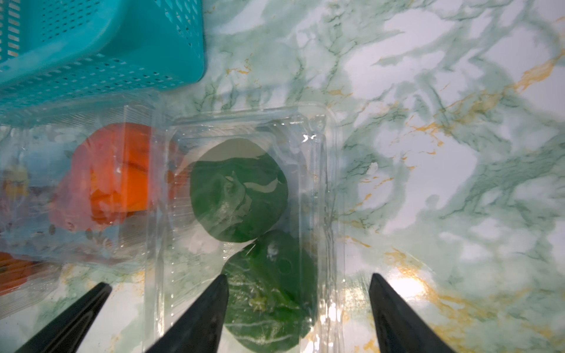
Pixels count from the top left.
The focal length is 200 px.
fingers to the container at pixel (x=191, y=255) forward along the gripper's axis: 3.2 inches.
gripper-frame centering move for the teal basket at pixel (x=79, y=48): 4.8 inches left / 3.8 inches up.
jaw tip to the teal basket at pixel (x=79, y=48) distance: 6.7 inches.
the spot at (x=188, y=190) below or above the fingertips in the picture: Above.
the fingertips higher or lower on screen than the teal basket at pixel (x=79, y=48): Lower.
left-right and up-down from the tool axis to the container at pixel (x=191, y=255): 4.1 inches left / 2.9 inches down.
